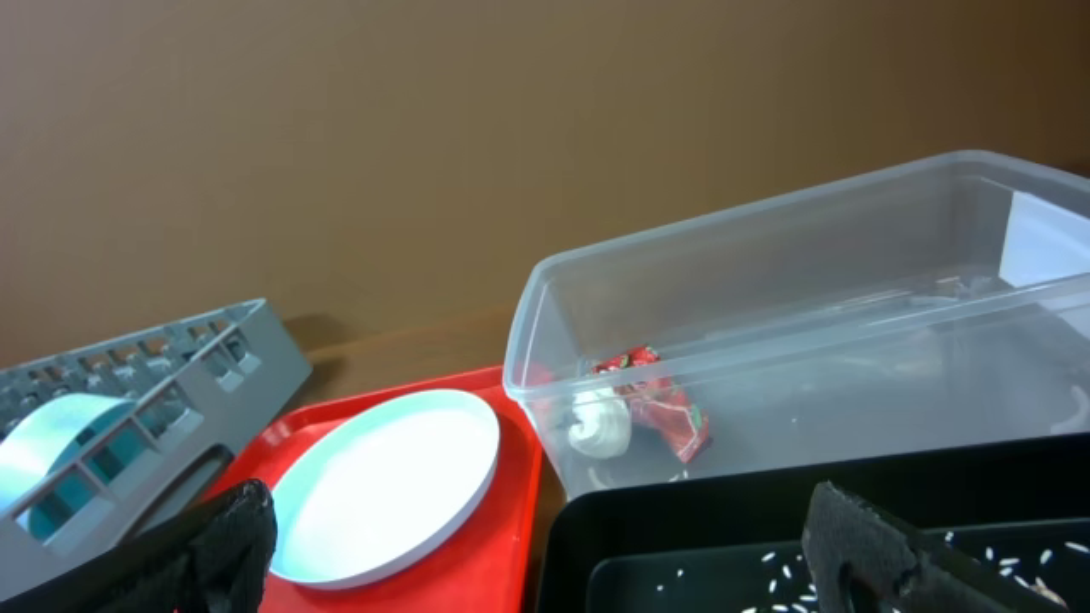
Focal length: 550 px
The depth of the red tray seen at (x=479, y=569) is 31.9 cm.
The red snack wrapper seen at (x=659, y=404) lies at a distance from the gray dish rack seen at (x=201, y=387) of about 44.0 cm.
